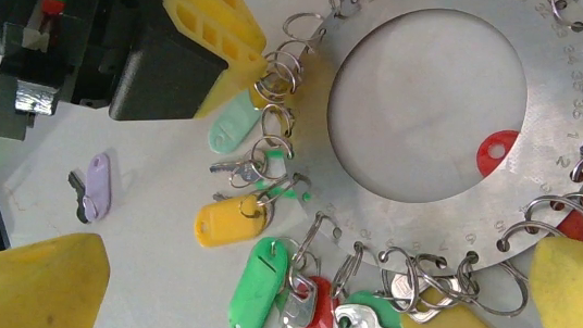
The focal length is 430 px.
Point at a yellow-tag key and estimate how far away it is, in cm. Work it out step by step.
Location: (235, 219)
Edges: (226, 200), (234, 241)
Apparent span = √((234 − 226)² + (241 − 200)²) = 42 px
Real span ≈ 2.1 cm
Depth = focal length × real span / apparent span = 430 × 2.1 / 42 = 21.5 cm
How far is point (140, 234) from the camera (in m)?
0.258
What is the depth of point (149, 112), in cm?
18.2
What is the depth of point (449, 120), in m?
0.176
